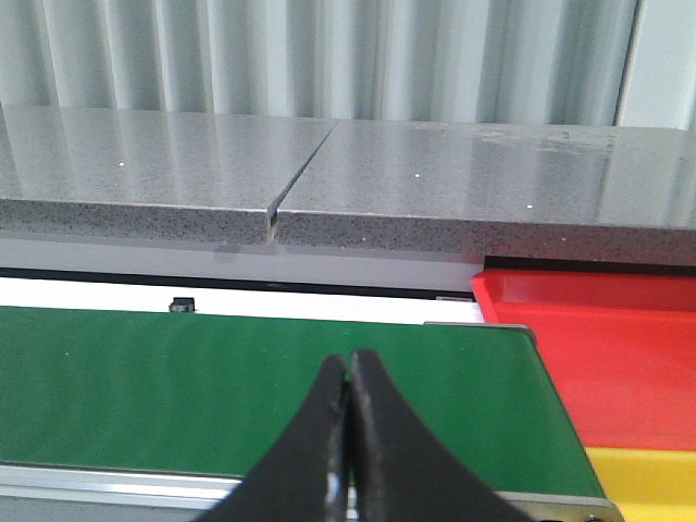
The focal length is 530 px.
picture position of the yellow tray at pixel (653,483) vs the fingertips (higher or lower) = lower
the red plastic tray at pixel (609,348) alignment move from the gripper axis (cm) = right by 23.3, down by 18.4
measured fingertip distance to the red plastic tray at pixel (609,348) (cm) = 44.2
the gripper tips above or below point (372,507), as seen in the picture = above
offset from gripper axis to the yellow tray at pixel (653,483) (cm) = right by 18.1, down by 17.5
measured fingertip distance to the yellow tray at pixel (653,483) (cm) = 29.7
